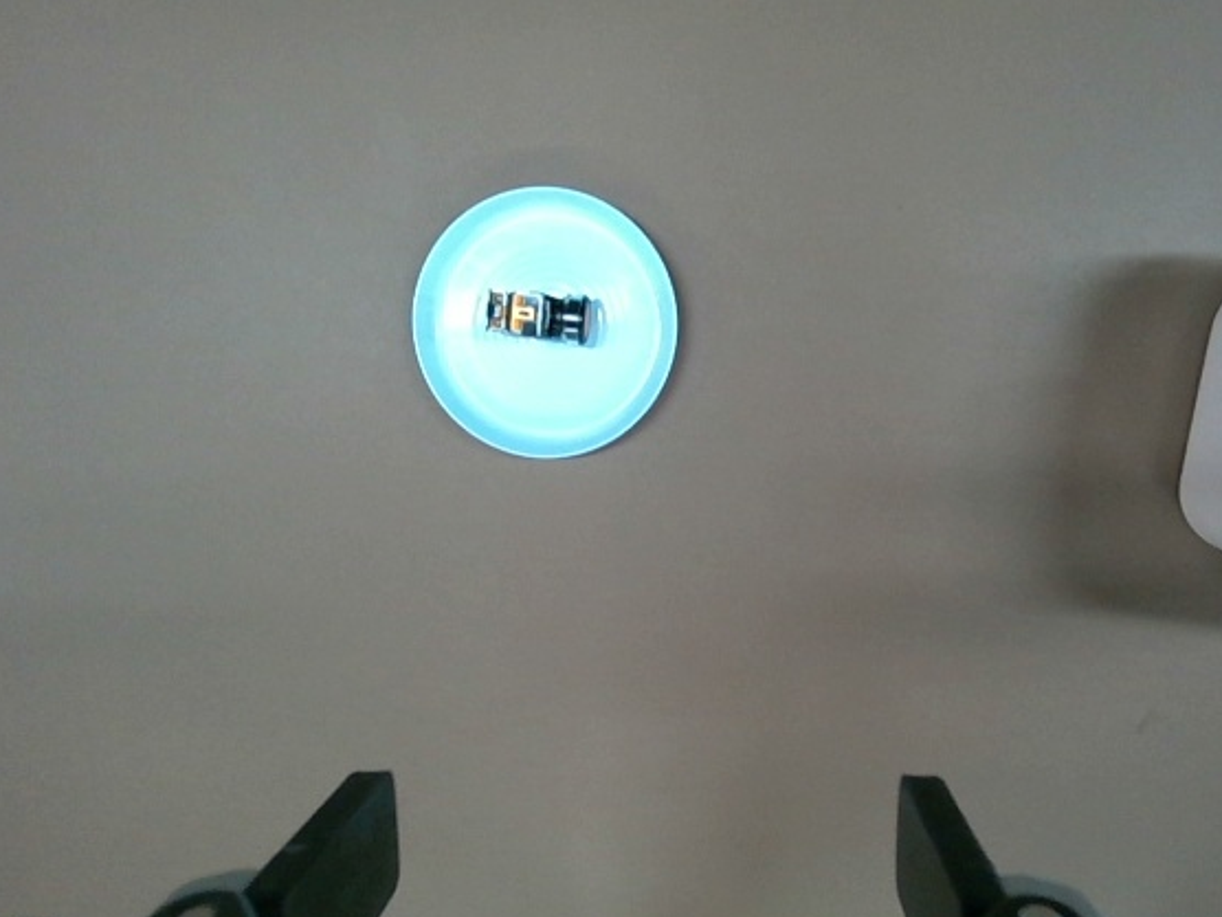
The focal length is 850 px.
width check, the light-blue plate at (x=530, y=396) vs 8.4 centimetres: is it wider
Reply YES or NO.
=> YES
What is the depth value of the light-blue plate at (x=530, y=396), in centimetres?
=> about 60.6 centimetres
